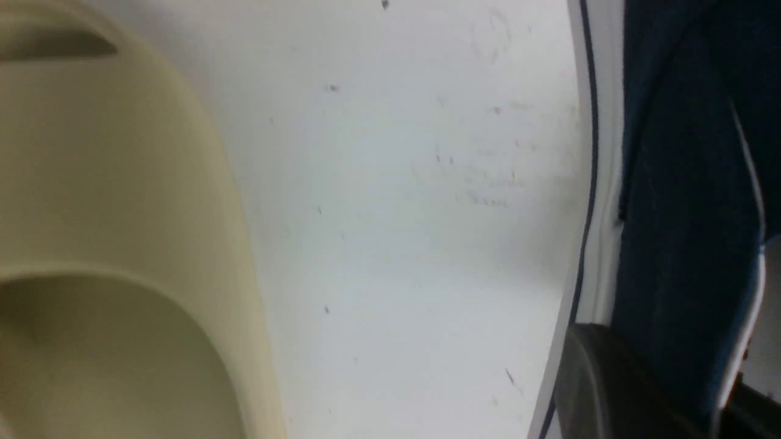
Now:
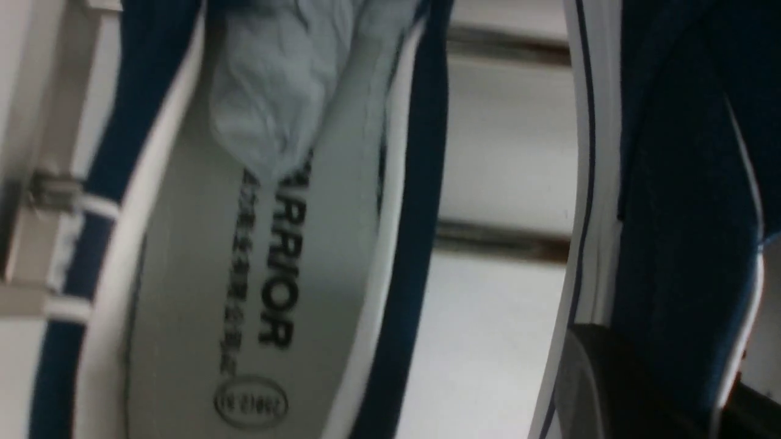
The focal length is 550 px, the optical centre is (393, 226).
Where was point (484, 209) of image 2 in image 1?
out of view
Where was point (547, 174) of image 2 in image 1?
out of view
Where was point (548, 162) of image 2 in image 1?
out of view
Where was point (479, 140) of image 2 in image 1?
out of view
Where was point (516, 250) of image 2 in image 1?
out of view
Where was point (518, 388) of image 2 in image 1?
out of view
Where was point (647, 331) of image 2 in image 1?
on the gripper
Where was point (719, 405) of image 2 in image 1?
on the gripper
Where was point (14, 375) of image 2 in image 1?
out of view
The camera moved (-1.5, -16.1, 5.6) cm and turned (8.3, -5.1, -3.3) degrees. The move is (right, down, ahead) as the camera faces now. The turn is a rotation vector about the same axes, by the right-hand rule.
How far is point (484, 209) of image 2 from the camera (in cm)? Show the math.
Same point in image 1: out of view, so can't triangulate
Depth ~ 24.9 cm
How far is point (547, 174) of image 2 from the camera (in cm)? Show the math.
Same point in image 1: out of view, so can't triangulate
Depth ~ 25.2 cm
